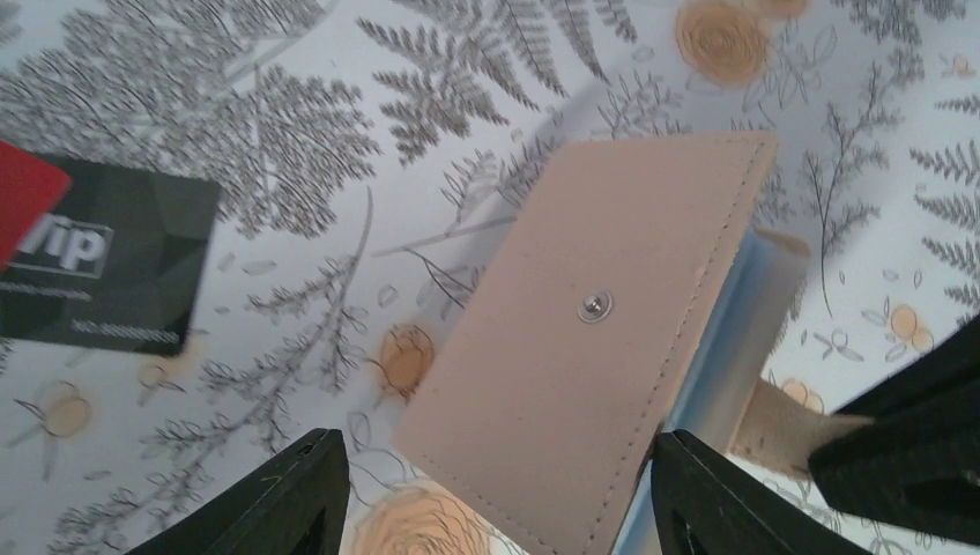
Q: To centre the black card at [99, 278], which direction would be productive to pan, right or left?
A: Left.
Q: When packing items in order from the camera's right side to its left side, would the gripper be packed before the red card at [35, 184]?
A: Yes.
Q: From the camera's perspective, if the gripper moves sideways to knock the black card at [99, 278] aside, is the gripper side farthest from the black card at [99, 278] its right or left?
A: Right.
